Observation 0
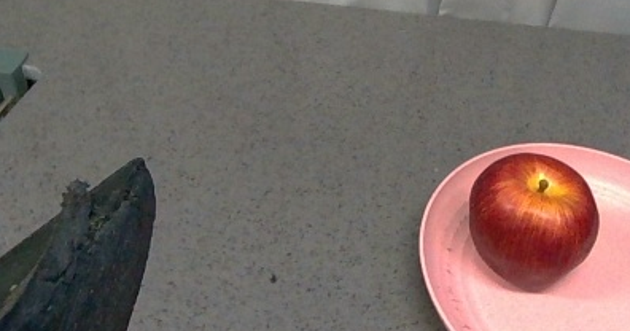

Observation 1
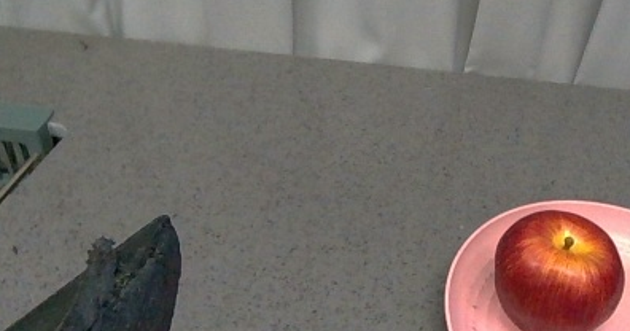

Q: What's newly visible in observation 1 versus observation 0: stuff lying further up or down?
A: up
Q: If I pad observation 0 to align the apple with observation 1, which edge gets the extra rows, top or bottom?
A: top
